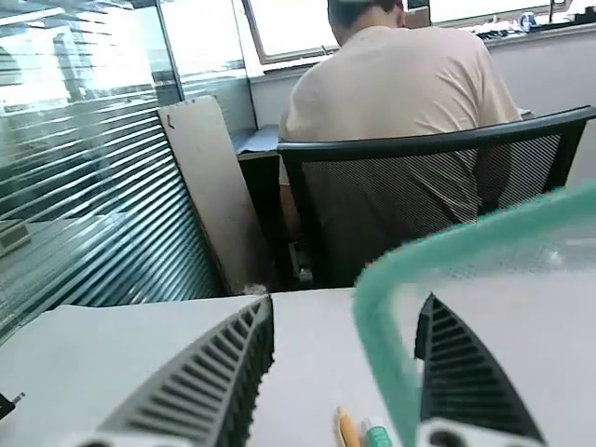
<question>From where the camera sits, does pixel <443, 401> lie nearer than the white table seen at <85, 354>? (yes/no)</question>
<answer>Yes</answer>
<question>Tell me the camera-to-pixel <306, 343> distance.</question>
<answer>Looks like 48.8 cm.</answer>
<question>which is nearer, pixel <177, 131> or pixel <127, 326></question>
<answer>Pixel <127, 326> is nearer.</answer>
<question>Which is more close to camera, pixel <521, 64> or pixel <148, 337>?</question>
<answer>Pixel <148, 337>, I think.</answer>
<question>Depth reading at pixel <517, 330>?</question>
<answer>That's 43.4 cm.</answer>
